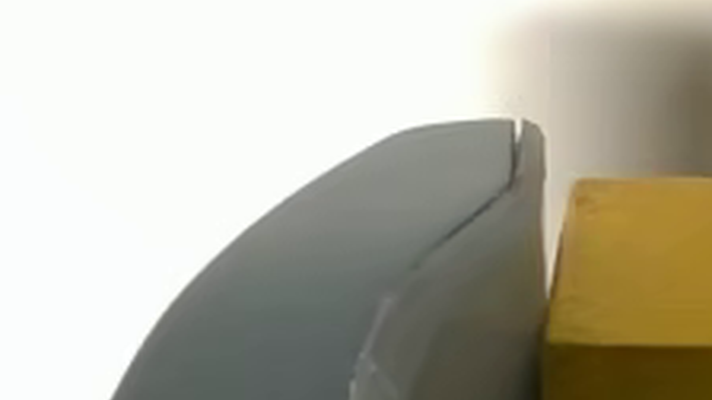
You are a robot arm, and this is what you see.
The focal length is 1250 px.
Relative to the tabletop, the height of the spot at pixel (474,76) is 0.0 centimeters.
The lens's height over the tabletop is 18.7 centimeters.
